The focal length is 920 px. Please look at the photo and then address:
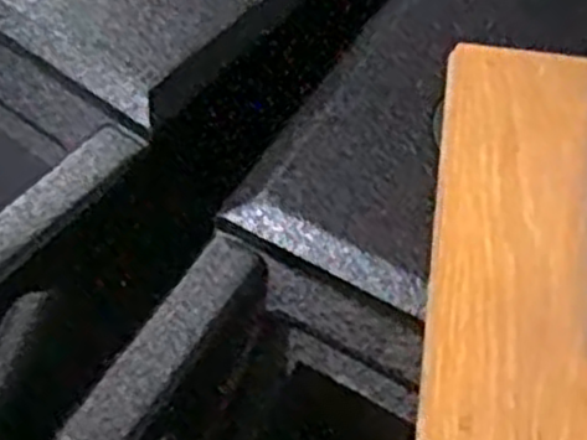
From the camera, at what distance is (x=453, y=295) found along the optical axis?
0.355 m

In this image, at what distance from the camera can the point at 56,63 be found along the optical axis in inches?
17.30

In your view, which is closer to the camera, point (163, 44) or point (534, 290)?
point (534, 290)

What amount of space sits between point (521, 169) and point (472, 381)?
4.07 inches

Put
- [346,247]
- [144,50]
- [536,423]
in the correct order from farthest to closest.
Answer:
[144,50]
[346,247]
[536,423]

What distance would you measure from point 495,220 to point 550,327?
5.2 cm

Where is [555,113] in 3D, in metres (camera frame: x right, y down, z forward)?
(0.114, -0.047, 0.409)

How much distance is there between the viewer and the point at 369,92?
42.6 centimetres

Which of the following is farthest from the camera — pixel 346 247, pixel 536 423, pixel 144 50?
pixel 144 50

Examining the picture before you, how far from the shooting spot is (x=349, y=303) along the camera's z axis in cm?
38.9

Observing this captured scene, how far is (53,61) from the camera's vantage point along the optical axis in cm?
44.1

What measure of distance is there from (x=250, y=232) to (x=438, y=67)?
0.402ft

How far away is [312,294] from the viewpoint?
1.289ft

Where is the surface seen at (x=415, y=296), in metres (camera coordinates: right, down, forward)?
(0.049, 0.031, 0.375)

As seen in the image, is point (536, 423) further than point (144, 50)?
No

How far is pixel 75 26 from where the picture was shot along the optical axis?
0.452 meters

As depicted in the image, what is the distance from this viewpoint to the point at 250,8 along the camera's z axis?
0.462 meters

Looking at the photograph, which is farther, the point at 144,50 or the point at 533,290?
the point at 144,50

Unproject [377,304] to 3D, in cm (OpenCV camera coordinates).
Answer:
(3.5, 3.5, 38.6)

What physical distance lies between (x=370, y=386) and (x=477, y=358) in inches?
2.99

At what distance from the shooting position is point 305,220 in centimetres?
39.2

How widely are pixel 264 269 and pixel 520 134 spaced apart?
0.125m

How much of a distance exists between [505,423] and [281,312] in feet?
0.364
